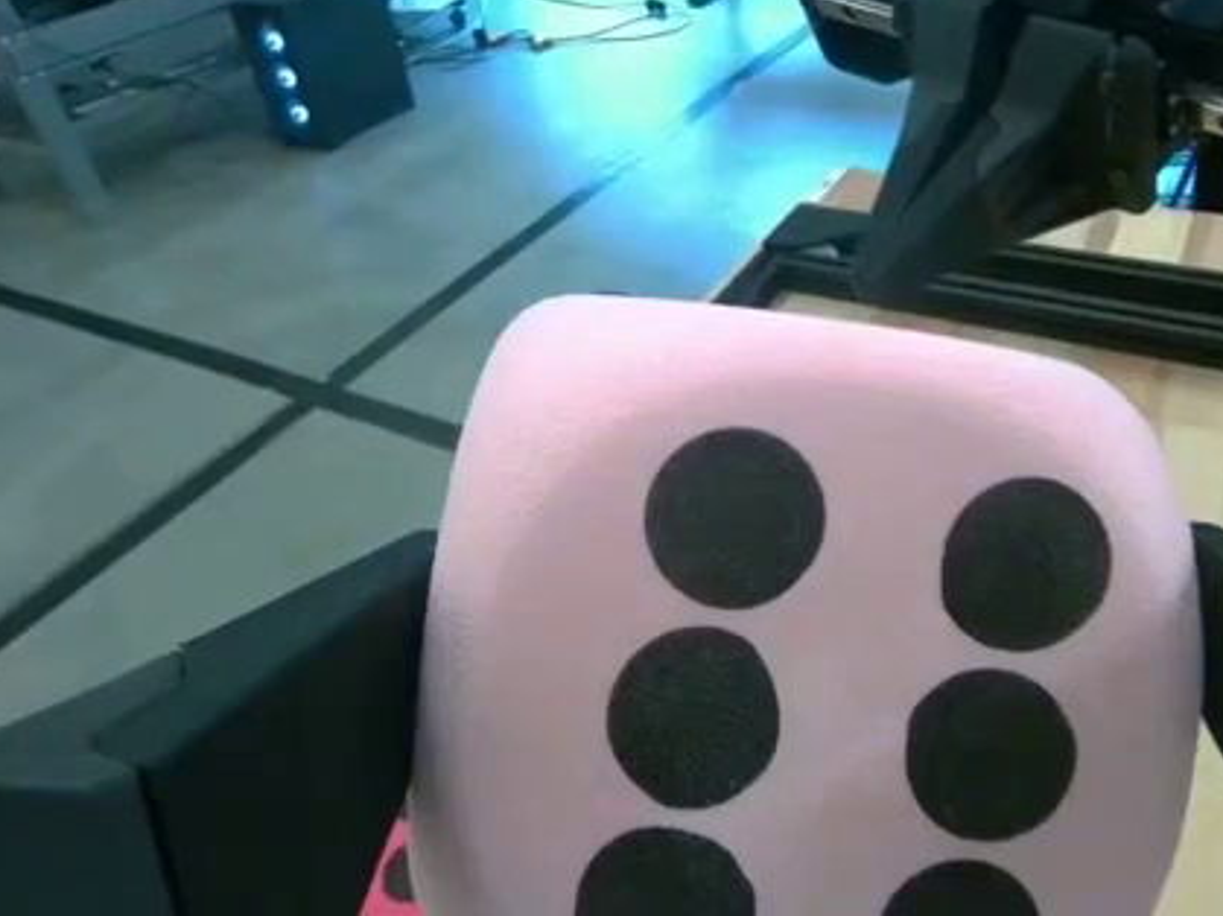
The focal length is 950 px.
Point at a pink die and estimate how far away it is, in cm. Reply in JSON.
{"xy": [809, 687], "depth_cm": 8.9}
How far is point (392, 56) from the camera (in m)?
3.45
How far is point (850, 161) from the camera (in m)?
2.86
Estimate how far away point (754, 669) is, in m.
0.09
